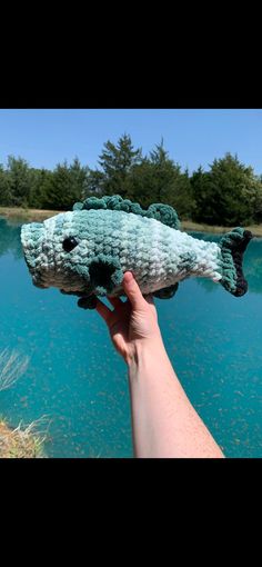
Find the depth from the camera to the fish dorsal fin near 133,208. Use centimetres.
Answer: I'd estimate 124.3 cm.
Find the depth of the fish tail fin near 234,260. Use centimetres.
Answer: I'd estimate 124.0 cm.
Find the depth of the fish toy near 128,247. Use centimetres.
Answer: I'd estimate 119.0 cm.
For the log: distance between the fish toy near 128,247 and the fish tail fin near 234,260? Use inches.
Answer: Best guess: 7.1 in.
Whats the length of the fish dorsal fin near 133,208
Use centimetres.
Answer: Looks like 16.9 cm.
